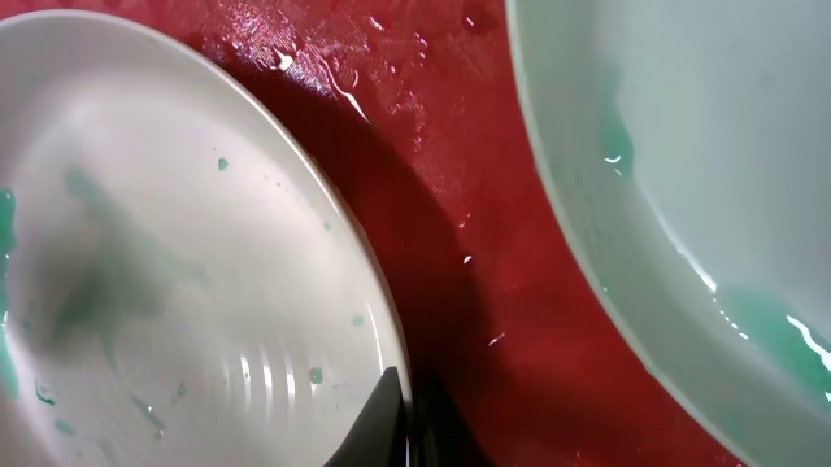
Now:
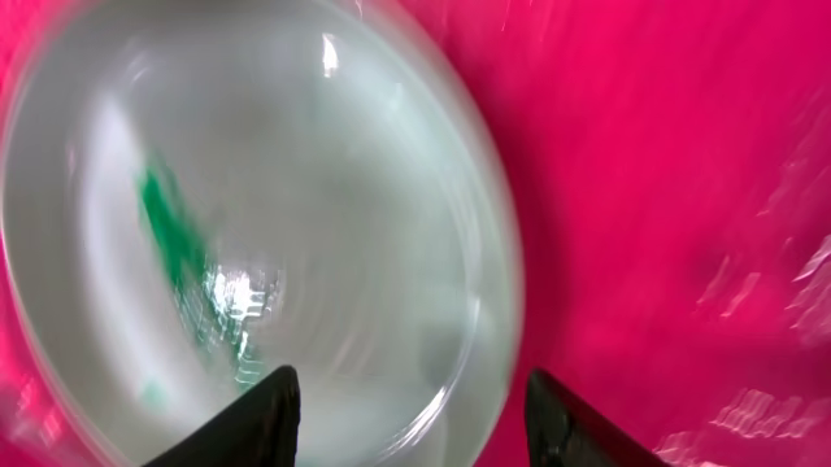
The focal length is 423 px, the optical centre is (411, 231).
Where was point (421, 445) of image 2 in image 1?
out of view
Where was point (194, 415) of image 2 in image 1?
out of view
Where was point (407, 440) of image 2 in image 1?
out of view
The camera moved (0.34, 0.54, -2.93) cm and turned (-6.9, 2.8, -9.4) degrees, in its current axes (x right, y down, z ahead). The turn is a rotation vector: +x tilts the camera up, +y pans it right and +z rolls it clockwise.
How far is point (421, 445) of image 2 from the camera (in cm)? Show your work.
In image 1: out of view, so can't triangulate
Estimated depth ≈ 12.9 cm
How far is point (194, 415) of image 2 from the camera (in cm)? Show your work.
In image 1: out of view, so can't triangulate
Estimated depth ≈ 14.7 cm
